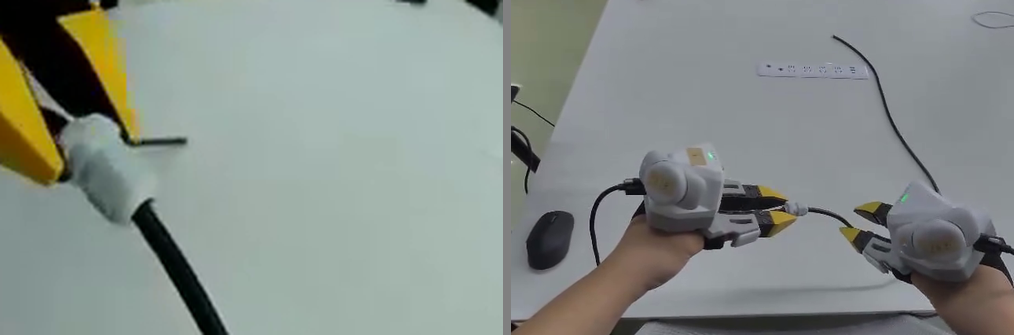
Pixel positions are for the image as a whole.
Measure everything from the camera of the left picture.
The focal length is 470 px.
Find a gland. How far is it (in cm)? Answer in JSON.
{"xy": [96, 165], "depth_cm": 11.8}
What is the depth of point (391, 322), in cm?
33.4
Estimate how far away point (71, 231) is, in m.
0.339
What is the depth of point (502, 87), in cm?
69.8
